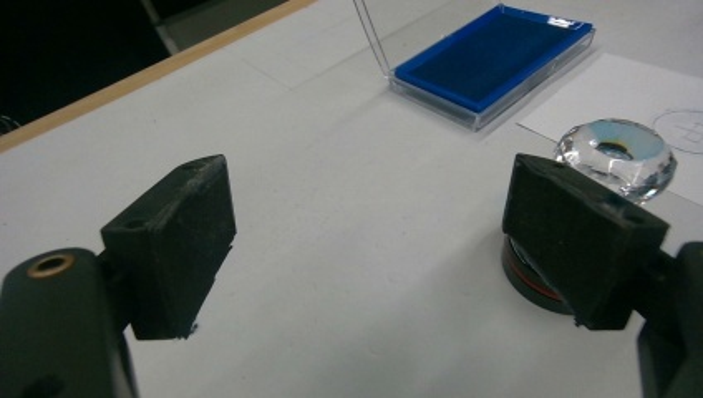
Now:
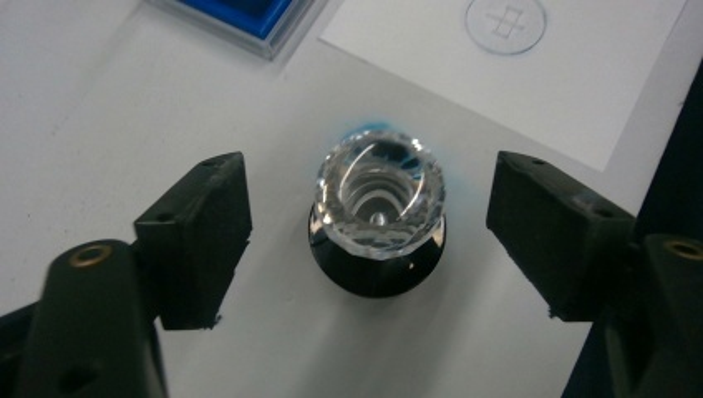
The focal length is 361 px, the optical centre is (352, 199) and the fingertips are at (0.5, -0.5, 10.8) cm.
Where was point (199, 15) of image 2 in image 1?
[431, 96]
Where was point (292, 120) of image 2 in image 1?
[488, 169]
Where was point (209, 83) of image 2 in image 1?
[424, 138]
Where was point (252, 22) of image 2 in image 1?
[472, 101]
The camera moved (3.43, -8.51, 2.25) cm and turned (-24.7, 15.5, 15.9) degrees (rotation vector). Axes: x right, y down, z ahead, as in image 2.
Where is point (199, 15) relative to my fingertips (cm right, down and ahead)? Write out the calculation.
In image 1: (431, 96)
Lens distortion: small
With the camera's turn undone = (431, 96) rotated by (24.7, -15.5, -15.9) degrees = (275, -116)
Disparity in y = -116 - 15 = -131 px
Pixels from centre = -116 - 199 = -315 px
Depth = (focal length * move down - pixels from centre * move ahead) / disparity = (361 * (-8.51) - (-315) * 2.25) / (-131) = (-3072.11 - (-708.75)) / (-131) = -2363.36 / (-131) = 18.0 cm
Right of the camera = (x - centre x) * depth / focal length = (199 - 352) * 18.0 / 361 = -7.6 cm
Down from the camera = (y - centre y) * depth / focal length = (15 - 199) * 18.0 / 361 = -9.2 cm
Offset = (right, down, depth) - fingertips = (-7.6, -9.2, 18.0) - (0.5, -0.5, 10.8) = (-8.1, -8.7, 7.2) cm
Between the fingers? no
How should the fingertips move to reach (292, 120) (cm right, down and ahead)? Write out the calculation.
In image 1: (488, 169)
Lens distortion: small
With the camera's turn undone = (488, 169) rotated by (24.7, -15.5, -15.9) degrees = (359, -24)
Disparity in y = -24 - 120 = -144 px
Pixels from centre = -24 - 199 = -223 px
Depth = (focal length * move down - pixels from centre * move ahead) / disparity = (361 * (-8.51) - (-223) * 2.25) / (-144) = (-3072.11 - (-501.75)) / (-144) = -2570.36 / (-144) = 17.8 cm
Right of the camera = (x - centre x) * depth / focal length = (292 - 352) * 17.8 / 361 = -3.0 cm
Down from the camera = (y - centre y) * depth / focal length = (120 - 199) * 17.8 / 361 = -3.9 cm
Offset = (right, down, depth) - fingertips = (-3.0, -3.9, 17.8) - (0.5, -0.5, 10.8) = (-3.5, -3.4, 7.0) cm
Between the fingers? no
